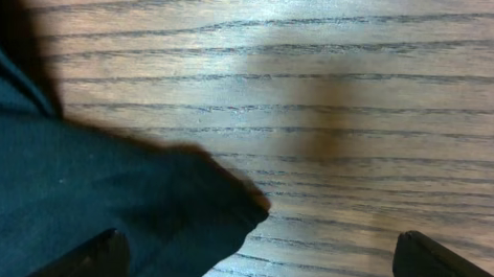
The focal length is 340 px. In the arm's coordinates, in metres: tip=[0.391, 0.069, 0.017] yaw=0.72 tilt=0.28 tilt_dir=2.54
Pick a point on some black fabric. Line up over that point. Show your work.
Black fabric: at (39, 182)
Where the gripper would land: (265, 212)
Gap right in the picture ≈ -0.082 m
Gap up in the picture ≈ 0.010 m
Picture right, in the arm's axes = (cos(yaw), sin(yaw)) = (cos(0.72), sin(0.72)) = (0.752, 0.659)
Picture up, in the arm's axes = (-sin(yaw), cos(yaw)) = (-0.659, 0.752)
Move = gap right * picture right + gap up * picture up = -0.082 * (0.752, 0.659) + 0.010 * (-0.659, 0.752) = (-0.068, -0.047) m
Target = tip + move = (0.391, 0.069) + (-0.068, -0.047) = (0.323, 0.022) m
Distance to move = sqrt((-0.068)^2 + (-0.047)^2) = 0.083 m
Lined up to begin with (within 0.02 m)? 0.083 >= 0.02, so no
